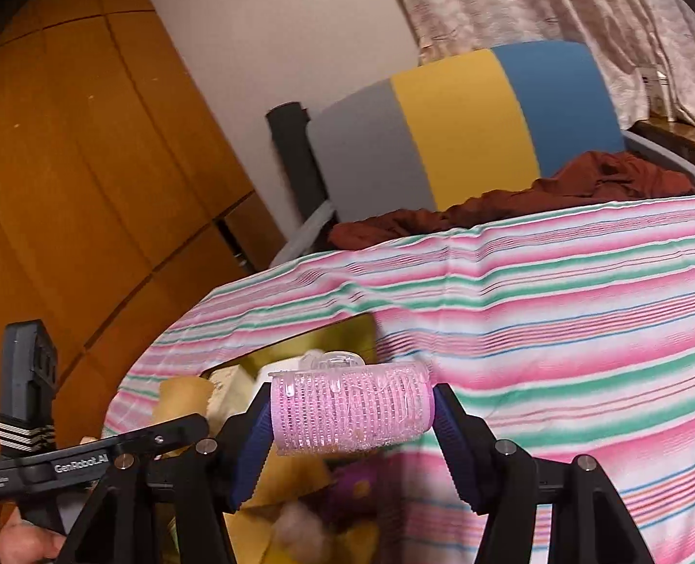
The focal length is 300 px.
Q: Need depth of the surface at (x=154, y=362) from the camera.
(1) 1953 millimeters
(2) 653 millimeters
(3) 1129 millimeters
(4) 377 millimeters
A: 2
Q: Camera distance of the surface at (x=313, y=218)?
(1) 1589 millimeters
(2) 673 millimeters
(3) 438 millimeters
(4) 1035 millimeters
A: 4
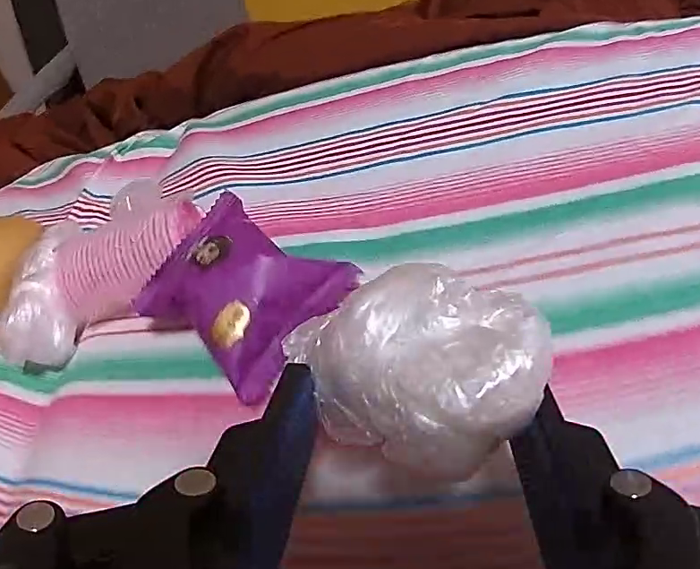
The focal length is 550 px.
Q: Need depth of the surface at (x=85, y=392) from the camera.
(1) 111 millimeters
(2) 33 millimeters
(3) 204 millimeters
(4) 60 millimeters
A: 3
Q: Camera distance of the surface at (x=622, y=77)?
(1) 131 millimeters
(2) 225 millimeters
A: 2
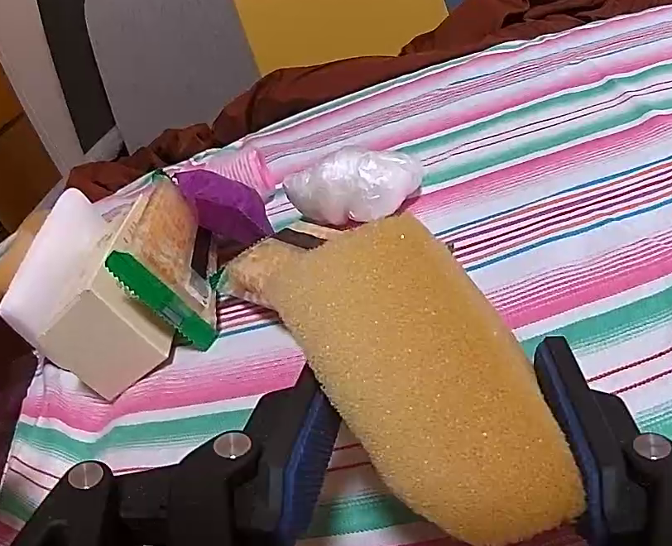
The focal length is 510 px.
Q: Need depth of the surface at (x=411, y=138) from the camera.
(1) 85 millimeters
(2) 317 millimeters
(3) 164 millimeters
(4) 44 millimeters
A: 2
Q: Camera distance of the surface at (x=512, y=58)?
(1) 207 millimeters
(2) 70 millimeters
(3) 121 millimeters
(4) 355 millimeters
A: 4
